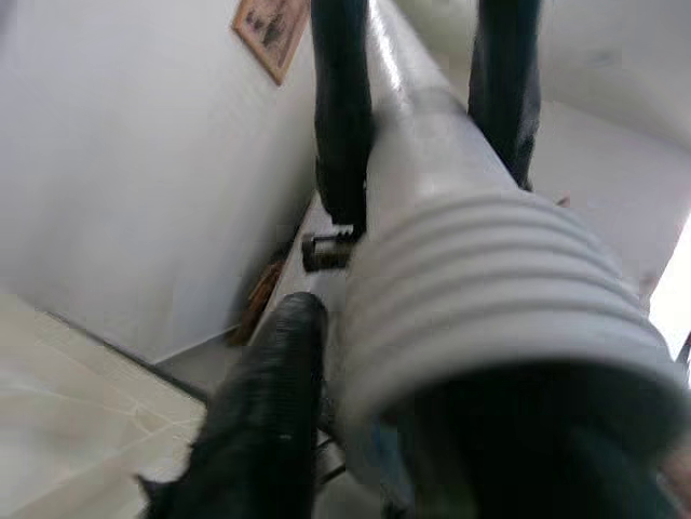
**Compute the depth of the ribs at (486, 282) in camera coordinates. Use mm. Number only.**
64

